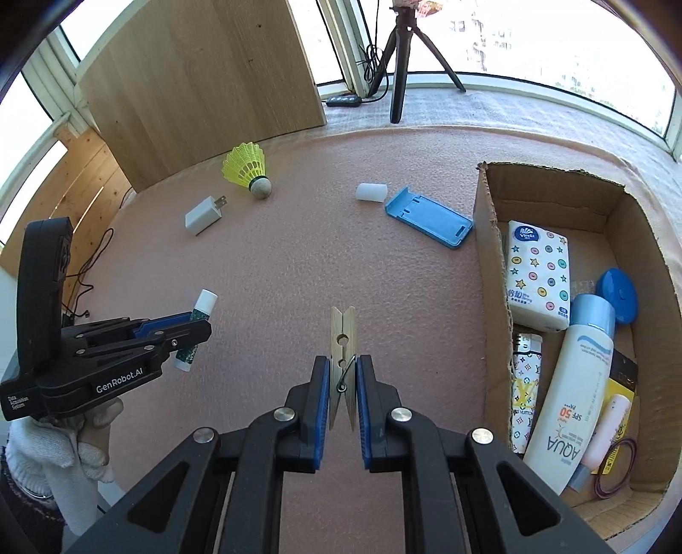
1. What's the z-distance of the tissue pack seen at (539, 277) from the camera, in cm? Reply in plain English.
From the viewpoint of this photo, the tissue pack seen at (539, 277) is 13.7 cm away.
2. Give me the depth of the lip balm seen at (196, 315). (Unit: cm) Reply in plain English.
The estimated depth of the lip balm seen at (196, 315) from the camera is 19.1 cm.
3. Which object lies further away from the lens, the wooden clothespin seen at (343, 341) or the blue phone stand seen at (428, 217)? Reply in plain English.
Between the blue phone stand seen at (428, 217) and the wooden clothespin seen at (343, 341), the one that lies farther from the camera is the blue phone stand.
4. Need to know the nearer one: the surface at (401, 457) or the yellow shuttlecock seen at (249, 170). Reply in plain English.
Looking at the surface at (401, 457) and the yellow shuttlecock seen at (249, 170), the camera sits closer to the surface at (401, 457).
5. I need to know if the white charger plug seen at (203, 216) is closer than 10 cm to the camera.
No
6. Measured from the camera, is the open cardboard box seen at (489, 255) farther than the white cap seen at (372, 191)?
No
